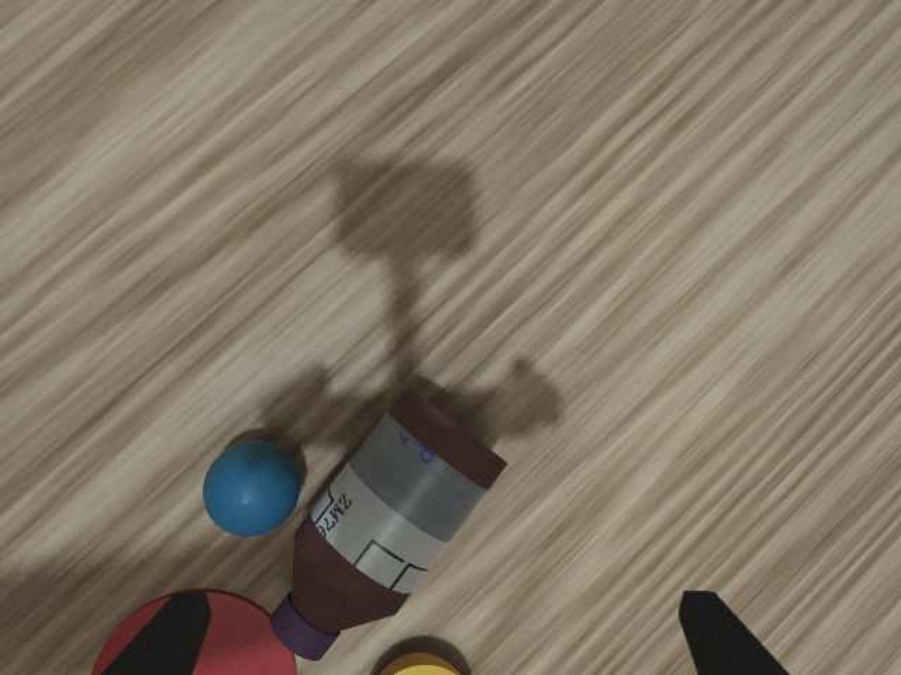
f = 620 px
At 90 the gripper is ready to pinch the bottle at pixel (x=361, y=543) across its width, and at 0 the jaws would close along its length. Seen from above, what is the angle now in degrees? 52 deg
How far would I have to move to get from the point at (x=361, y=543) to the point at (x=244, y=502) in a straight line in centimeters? 5.3 cm
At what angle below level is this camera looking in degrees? 80 deg
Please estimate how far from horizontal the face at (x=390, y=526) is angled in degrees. 7 deg
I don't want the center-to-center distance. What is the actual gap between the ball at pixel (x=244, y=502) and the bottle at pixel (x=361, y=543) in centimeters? 0.6 cm
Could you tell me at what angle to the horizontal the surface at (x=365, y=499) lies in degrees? 38 deg
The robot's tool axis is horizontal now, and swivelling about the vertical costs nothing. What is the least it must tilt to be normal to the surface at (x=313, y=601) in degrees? 48 deg
